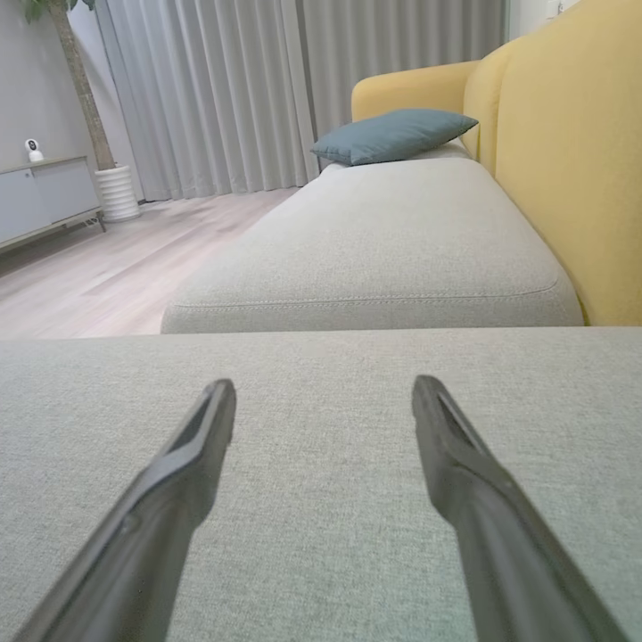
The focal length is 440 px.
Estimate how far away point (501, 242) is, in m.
0.596
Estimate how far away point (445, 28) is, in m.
2.949
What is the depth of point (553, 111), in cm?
69.6
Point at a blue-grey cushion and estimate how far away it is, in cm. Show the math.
Pixel: (385, 139)
Edge pixels: (322, 157), (465, 116)
Size in pixels = √((465 − 322)² + (157 − 116)²) = 149 px
Real size ≈ 52.0 cm
Distance from the camera = focal length × real size / size in pixels = 440 × 52.0 / 149 = 153.6 cm
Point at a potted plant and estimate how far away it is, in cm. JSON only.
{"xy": [116, 190], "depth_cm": 313.9}
